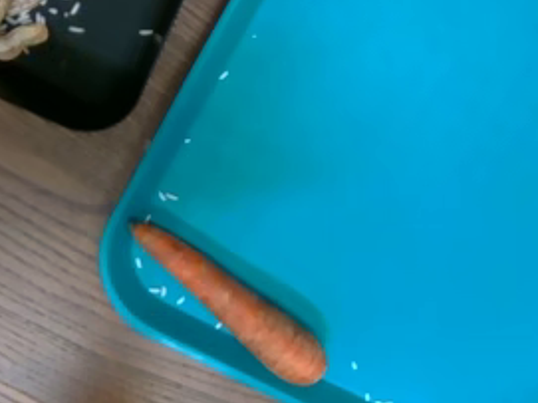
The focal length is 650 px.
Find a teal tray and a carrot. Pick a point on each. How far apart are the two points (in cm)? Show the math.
Teal tray: pixel (513, 155), depth ~ 34.7 cm
Carrot: pixel (284, 346), depth ~ 33.0 cm
Gap in the image plane ~ 15.7 cm
Depth gap = 34.7 - 33.0 = 1.7 cm
Total distance = sqrt(gap in the image plane**2 + depth gap**2) = sqrt(15.7**2 + 1.7**2) = 15.8 cm
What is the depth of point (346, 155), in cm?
33.8
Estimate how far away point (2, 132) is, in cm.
32.1
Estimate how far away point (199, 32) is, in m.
0.32
